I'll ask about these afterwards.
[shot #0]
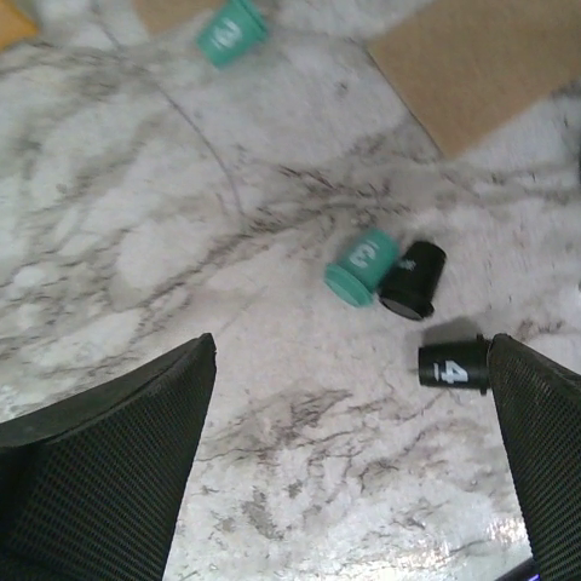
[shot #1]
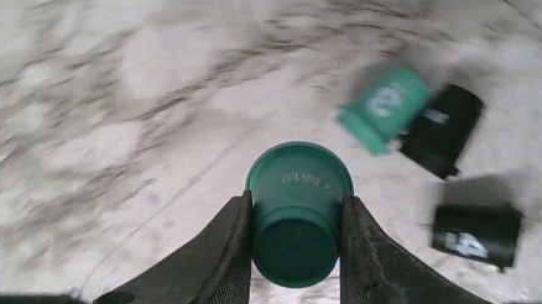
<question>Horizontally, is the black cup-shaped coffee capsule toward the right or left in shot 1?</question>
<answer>right</answer>
